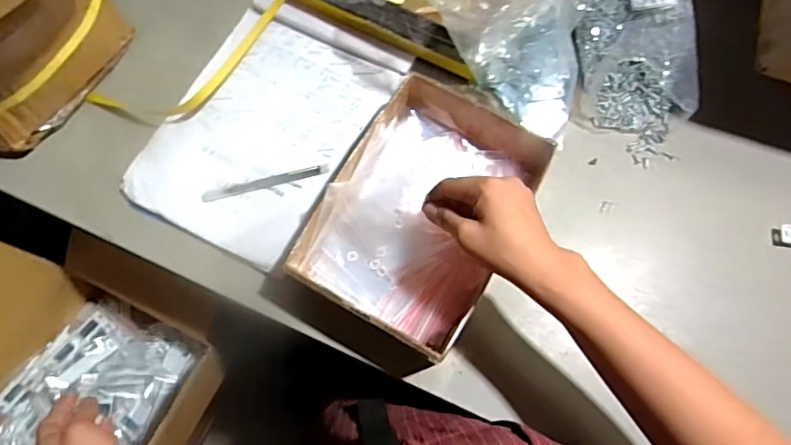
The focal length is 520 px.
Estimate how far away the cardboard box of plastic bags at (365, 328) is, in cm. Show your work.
Edges: (481, 107), (340, 342)
Actual size across the view ~ 28.4 cm
Size in the image = sqrt((481 - 340)**2 + (342 - 107)**2) = 274 px
Distance = focal length * actual size / size in the image = 520 * 28.4 / 274 = 53.9 cm
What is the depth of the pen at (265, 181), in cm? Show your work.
Edges: (201, 198), (328, 168)
Actual size across the view ~ 14.7 cm
Size in the image = sqrt((328 - 201)**2 + (198 - 168)**2) = 130 px
Distance = focal length * actual size / size in the image = 520 * 14.7 / 130 = 58.8 cm
